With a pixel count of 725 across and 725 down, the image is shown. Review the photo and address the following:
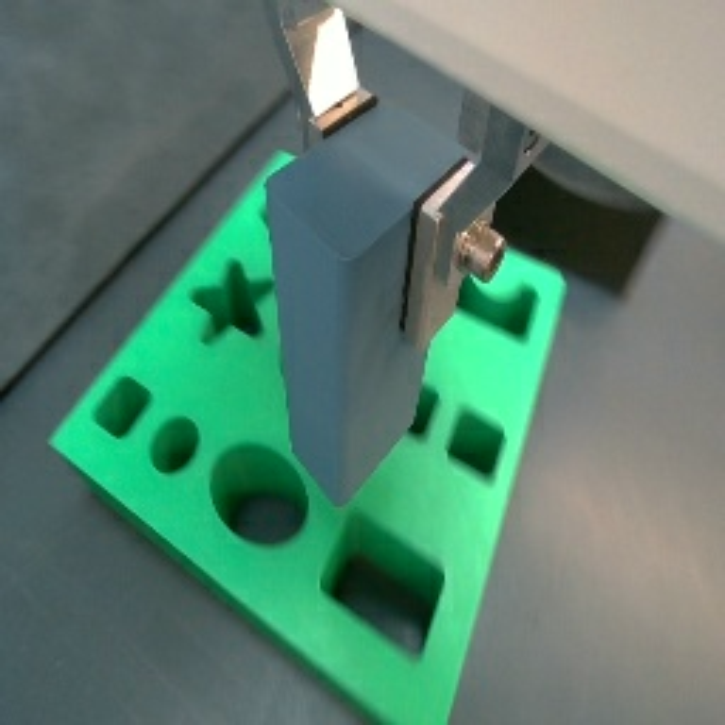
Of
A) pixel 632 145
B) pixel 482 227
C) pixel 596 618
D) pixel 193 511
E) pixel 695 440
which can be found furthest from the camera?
pixel 695 440

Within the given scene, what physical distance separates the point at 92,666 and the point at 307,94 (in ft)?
0.809

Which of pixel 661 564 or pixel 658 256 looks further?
pixel 658 256

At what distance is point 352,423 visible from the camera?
0.148 meters

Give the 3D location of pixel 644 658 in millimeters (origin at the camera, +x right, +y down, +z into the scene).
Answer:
(156, 118, 235)

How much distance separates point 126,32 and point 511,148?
1.259ft

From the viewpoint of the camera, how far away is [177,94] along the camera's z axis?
0.399m

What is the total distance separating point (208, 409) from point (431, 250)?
175 millimetres

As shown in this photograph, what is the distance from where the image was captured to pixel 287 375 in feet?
0.521

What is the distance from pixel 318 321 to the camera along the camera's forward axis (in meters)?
0.126

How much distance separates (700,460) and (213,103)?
0.455 metres

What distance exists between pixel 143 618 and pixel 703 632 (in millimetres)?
310

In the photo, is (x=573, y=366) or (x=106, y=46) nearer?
(x=573, y=366)

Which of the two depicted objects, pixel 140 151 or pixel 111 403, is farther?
pixel 140 151

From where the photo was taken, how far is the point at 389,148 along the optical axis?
12.6 cm

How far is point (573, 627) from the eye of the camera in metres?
0.243

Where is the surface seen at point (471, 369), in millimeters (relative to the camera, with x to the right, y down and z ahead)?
(69, 2, 261)

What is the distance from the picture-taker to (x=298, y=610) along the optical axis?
0.663ft

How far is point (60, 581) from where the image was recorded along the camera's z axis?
10.10 inches

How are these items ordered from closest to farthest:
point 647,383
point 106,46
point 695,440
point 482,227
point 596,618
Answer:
point 482,227 → point 596,618 → point 695,440 → point 647,383 → point 106,46

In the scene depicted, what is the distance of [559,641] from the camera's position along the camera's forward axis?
240 mm

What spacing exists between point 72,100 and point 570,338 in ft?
1.326

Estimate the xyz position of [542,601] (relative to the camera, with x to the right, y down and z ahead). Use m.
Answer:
(0.107, 0.100, 0.249)
